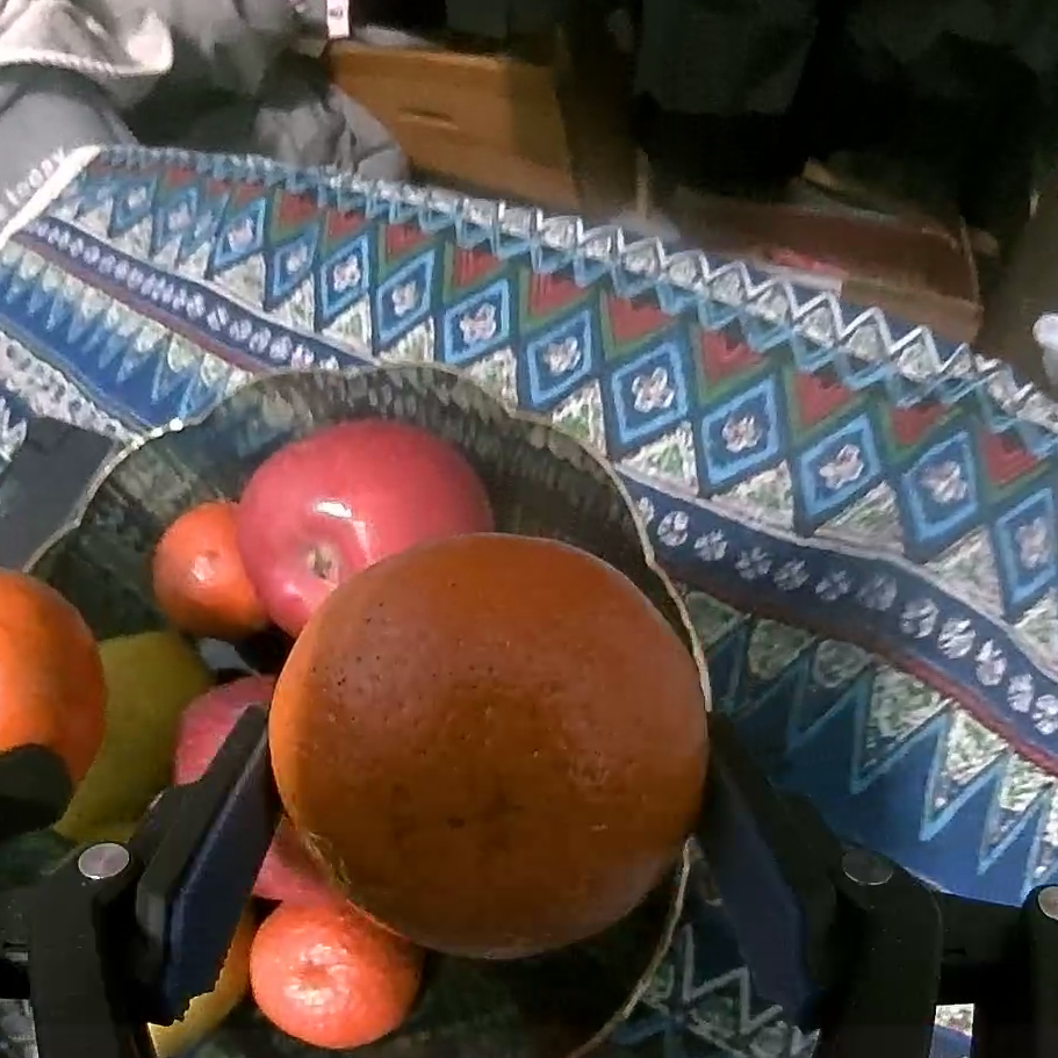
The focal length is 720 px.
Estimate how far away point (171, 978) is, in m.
0.062
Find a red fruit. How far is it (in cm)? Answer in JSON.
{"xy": [361, 489], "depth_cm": 18.6}
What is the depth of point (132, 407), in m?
0.314
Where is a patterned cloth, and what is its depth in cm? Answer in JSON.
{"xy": [993, 641], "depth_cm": 16.2}
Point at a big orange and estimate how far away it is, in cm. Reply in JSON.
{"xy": [484, 720], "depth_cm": 8.6}
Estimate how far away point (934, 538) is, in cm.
17.3
